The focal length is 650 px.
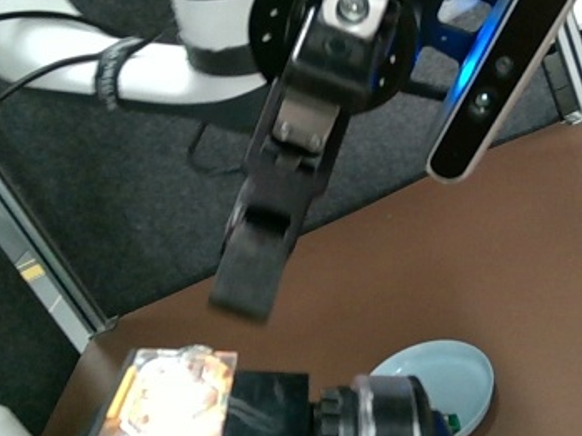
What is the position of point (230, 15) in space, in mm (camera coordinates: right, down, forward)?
(-29, -96, 307)

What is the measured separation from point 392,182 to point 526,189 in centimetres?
33.6

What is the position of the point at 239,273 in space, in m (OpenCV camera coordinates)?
(-0.020, 0.022, 0.259)

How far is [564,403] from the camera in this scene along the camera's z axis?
70.1 cm

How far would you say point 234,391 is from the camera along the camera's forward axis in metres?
0.137

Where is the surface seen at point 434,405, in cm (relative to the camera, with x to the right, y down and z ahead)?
(17.3, 22.5, 77.6)

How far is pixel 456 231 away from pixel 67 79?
85.4 cm

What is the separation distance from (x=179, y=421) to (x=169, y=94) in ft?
0.891

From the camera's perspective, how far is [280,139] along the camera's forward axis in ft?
0.781

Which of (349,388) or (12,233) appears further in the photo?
(12,233)

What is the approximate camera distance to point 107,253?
1.488 metres

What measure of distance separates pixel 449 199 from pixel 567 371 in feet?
1.823

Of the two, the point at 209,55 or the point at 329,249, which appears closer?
the point at 209,55

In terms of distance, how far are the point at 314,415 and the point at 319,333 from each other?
3.070 feet

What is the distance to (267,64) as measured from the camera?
0.868 ft

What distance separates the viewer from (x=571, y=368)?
739 millimetres

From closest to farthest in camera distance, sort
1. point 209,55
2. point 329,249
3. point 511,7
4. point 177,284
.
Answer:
point 511,7 < point 209,55 < point 329,249 < point 177,284

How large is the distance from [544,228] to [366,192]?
48.0 cm

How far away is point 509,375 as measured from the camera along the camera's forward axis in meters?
0.777

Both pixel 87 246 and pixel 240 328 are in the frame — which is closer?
pixel 240 328

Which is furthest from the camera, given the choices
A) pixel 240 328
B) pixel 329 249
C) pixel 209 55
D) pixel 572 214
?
pixel 329 249

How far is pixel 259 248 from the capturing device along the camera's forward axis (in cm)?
25.6

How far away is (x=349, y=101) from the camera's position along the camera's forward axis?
0.226 metres
